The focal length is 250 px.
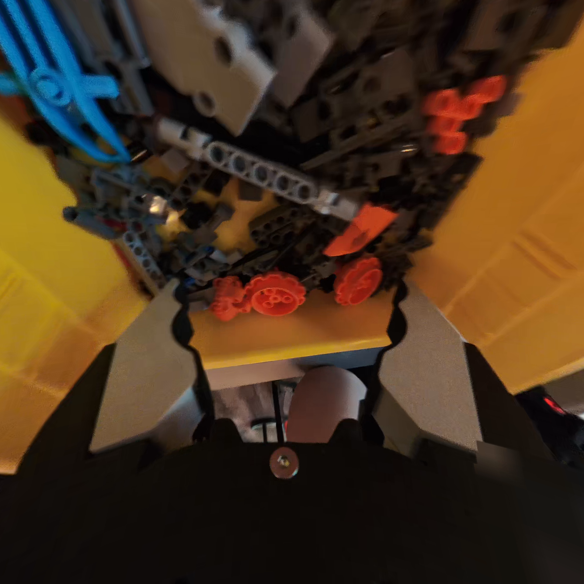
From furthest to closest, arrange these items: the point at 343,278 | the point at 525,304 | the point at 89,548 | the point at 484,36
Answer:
the point at 343,278 → the point at 525,304 → the point at 484,36 → the point at 89,548

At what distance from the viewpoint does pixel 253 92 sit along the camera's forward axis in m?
0.07

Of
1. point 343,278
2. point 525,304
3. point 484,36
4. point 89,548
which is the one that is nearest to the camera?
point 89,548

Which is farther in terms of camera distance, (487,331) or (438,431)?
(487,331)

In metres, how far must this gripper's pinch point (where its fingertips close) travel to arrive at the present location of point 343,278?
0.04

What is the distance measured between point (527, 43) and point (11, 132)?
170 mm

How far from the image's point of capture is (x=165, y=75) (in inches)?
2.79

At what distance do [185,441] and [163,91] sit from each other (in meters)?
0.10

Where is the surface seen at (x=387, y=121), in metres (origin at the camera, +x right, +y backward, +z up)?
(0.034, -0.086, 0.060)

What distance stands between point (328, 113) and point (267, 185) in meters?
0.04

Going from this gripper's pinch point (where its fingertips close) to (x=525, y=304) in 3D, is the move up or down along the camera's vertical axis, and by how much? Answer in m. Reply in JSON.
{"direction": "down", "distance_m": 0.020}

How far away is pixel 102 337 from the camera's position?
123 mm

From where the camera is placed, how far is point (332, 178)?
0.11 metres

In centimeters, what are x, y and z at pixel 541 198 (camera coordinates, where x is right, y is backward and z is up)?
(9.8, -9.7, 3.7)

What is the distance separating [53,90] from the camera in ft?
0.20

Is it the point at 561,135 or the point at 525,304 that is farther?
the point at 525,304

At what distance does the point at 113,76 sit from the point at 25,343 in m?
0.09

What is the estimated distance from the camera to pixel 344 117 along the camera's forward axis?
0.280ft

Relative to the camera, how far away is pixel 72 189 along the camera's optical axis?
10.4cm

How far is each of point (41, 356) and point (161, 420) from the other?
68mm

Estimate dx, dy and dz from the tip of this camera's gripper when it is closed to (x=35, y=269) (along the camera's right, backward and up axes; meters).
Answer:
(-0.092, 0.065, -0.006)

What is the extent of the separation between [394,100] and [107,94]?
0.09m

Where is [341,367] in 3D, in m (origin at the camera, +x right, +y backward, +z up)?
(0.070, -0.347, -0.107)

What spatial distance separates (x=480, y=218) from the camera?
0.12 meters

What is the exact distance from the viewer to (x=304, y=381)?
1.050 feet

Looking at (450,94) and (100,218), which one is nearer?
(450,94)

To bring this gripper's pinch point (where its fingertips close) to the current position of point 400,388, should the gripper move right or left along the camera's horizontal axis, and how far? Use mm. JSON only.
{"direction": "right", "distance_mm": 31}
